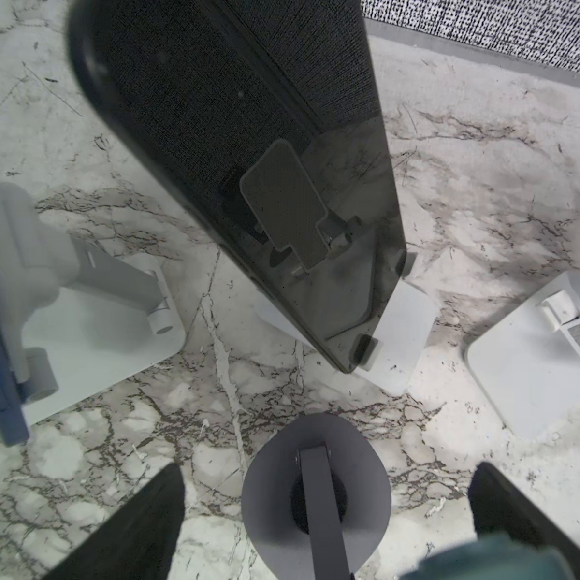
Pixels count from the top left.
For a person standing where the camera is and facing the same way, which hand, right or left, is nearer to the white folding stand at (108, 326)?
left
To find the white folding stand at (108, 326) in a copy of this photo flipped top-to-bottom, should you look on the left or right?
left
